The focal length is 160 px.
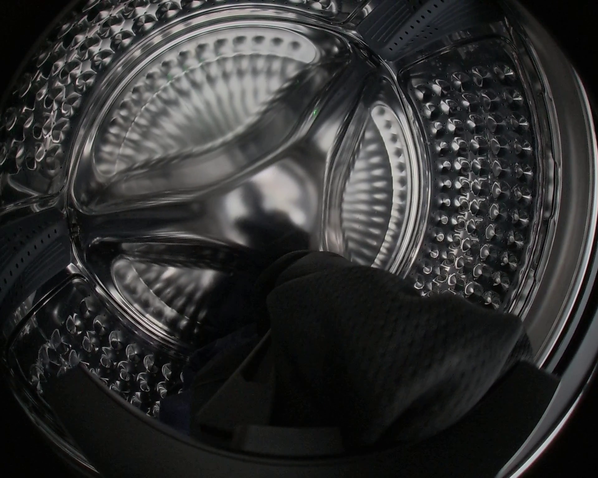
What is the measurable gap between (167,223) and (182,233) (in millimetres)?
17

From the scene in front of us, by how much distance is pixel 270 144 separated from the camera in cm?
11.6

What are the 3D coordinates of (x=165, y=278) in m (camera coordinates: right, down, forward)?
(-0.142, 0.043, 0.138)

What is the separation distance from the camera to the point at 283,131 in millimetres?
118

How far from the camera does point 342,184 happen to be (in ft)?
0.496

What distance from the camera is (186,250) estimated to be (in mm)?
131

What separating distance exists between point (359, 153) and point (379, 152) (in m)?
0.045

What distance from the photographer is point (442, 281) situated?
0.608ft

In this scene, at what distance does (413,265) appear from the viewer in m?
0.225

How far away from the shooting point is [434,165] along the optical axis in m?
0.190

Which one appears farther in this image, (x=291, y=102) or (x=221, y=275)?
(x=221, y=275)

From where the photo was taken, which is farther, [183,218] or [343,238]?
[343,238]

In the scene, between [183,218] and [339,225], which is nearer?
[183,218]

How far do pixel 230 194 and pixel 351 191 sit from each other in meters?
0.120

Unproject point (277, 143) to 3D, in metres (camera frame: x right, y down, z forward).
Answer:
(-0.018, -0.076, 0.117)

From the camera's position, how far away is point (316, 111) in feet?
0.410

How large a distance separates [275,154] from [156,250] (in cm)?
14.5
